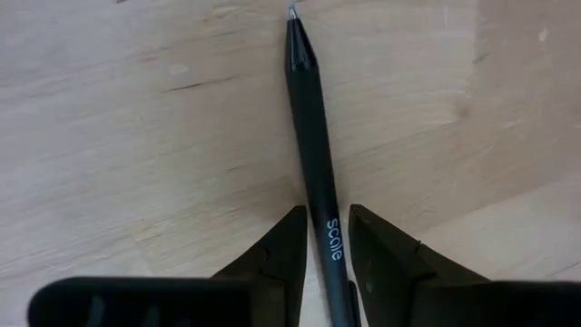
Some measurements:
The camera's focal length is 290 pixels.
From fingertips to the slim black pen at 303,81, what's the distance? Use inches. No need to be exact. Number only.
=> 2
